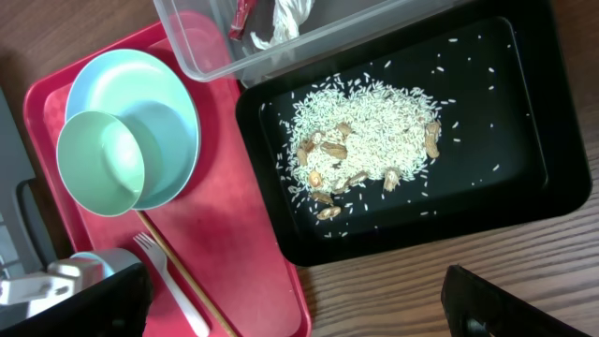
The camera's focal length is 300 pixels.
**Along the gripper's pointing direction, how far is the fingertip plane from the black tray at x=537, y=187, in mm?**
Close to 177 mm.

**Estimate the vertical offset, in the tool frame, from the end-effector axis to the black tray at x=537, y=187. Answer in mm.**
Move 62 mm down.

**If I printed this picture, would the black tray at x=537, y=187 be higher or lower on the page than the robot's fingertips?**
In the picture, the black tray at x=537, y=187 appears higher than the robot's fingertips.

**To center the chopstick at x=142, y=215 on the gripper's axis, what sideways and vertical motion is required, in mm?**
It's 197 mm left and 144 mm down.

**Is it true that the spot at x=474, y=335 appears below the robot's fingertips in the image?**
Yes.

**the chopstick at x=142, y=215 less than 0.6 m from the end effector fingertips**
yes

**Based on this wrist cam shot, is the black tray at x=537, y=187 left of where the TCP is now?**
no

